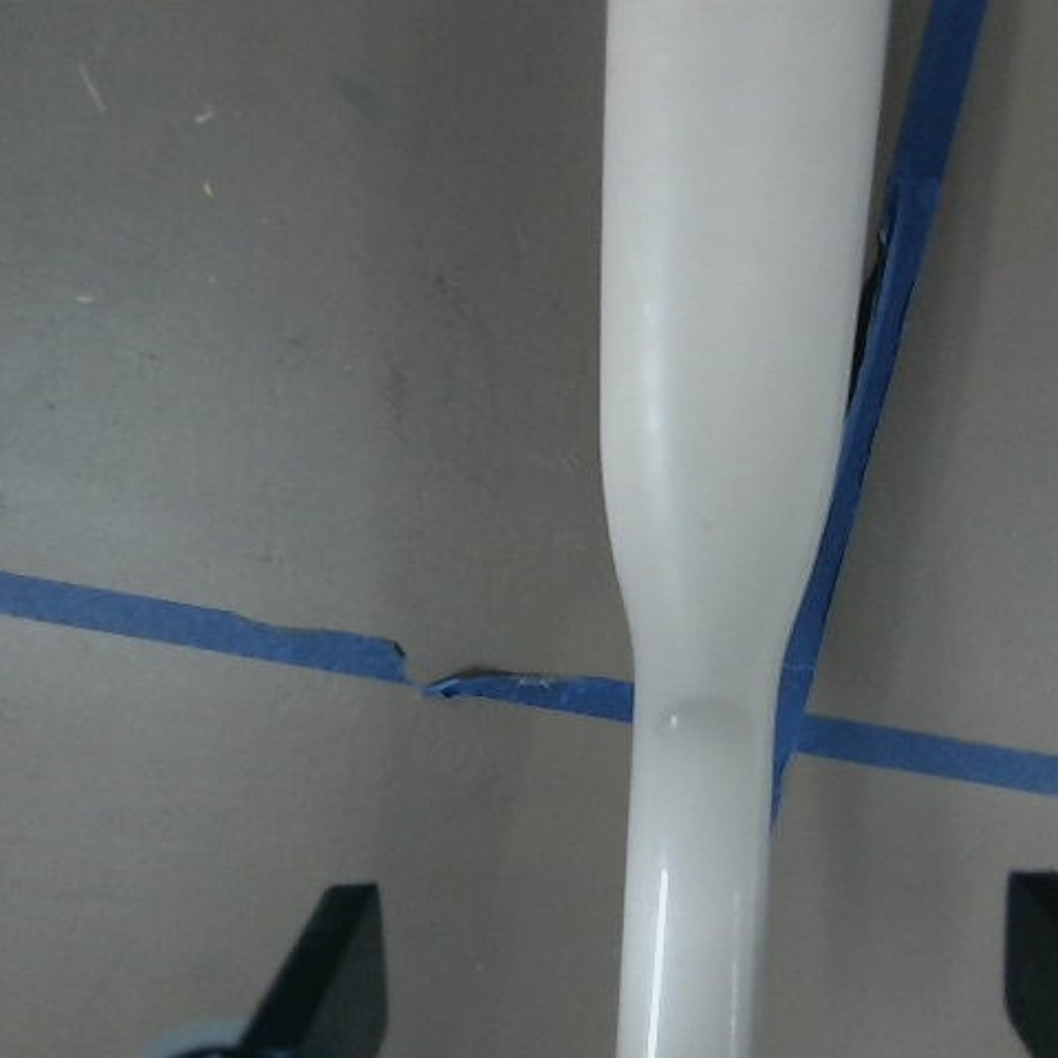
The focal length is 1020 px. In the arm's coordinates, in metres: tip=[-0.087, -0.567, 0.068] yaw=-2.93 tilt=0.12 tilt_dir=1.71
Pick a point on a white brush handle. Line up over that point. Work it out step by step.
White brush handle: pixel (741, 100)
Where the gripper would land: (686, 900)
Offset right in the picture ≈ 0.009 m
Offset up in the picture ≈ 0.118 m
Picture right, in the arm's axes = (cos(yaw), sin(yaw)) = (cos(-2.93), sin(-2.93)) = (-0.978, -0.210)
Picture up, in the arm's axes = (-sin(yaw), cos(yaw)) = (0.210, -0.978)
Move = offset right * picture right + offset up * picture up = 0.009 * (-0.978, -0.210) + 0.118 * (0.210, -0.978) = (0.016, -0.117) m
Goal = tip + move = (-0.087, -0.567) + (0.016, -0.117) = (-0.071, -0.684) m
Distance to move = sqrt(0.016^2 + (-0.117)^2) = 0.118 m
Lined up to begin with (within 0.02 m)? 0.118 >= 0.02, so no
